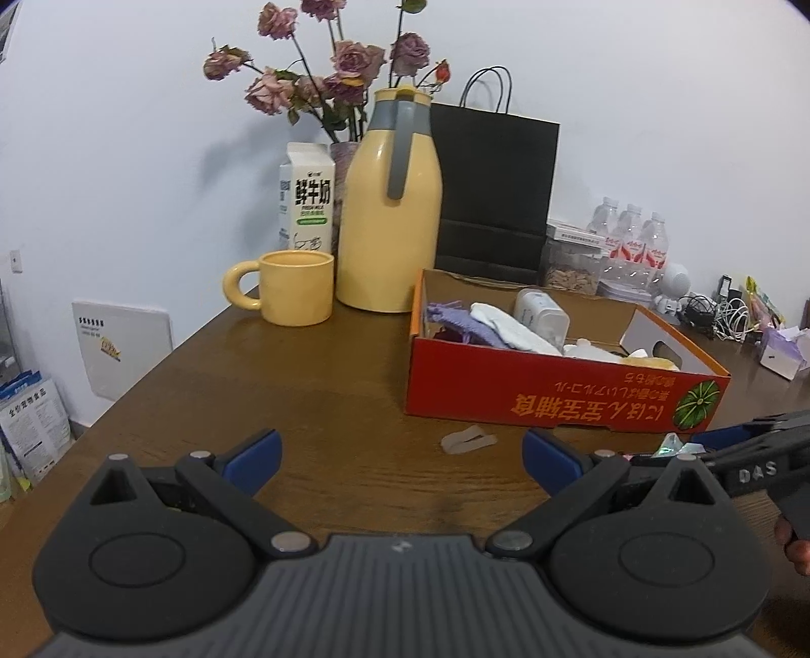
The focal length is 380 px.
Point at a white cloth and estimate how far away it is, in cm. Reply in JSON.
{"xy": [519, 336], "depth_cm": 33.7}
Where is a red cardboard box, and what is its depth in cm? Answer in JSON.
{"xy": [454, 380], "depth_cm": 28.6}
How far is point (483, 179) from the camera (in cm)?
57.8
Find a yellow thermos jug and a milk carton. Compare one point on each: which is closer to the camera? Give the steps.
Yellow thermos jug: at (392, 197), depth: about 44.3 cm
Milk carton: at (308, 176), depth: about 52.8 cm
Depths: 44.3 < 52.8
Closer to the camera: yellow thermos jug
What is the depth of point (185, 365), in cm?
33.4
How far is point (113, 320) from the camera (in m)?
0.831
